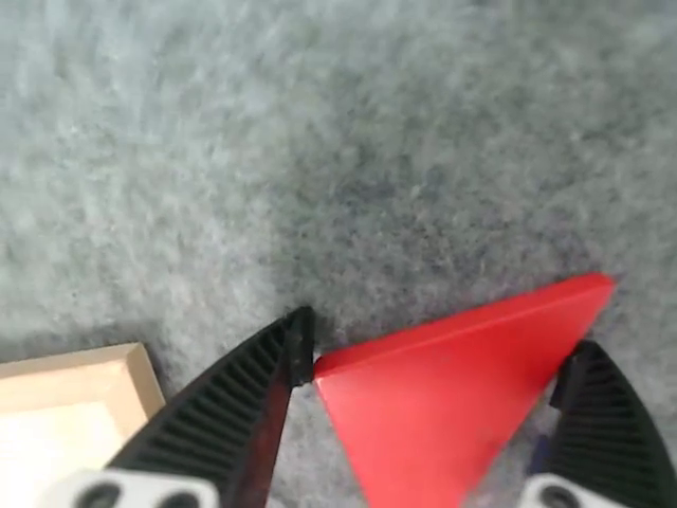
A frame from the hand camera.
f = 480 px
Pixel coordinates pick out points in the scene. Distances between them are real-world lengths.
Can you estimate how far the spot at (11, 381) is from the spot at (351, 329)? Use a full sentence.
distance from the spot at (351, 329) to the spot at (11, 381) is roughly 84 millimeters
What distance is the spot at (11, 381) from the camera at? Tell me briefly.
The depth of the spot at (11, 381) is 116 millimeters.
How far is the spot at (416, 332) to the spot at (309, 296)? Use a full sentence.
The distance separating the spot at (416, 332) and the spot at (309, 296) is roughly 27 millimeters.
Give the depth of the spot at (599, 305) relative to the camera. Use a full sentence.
The spot at (599, 305) lies at roughly 104 millimeters from the camera.
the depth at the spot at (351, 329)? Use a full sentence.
The spot at (351, 329) lies at roughly 117 millimeters from the camera.
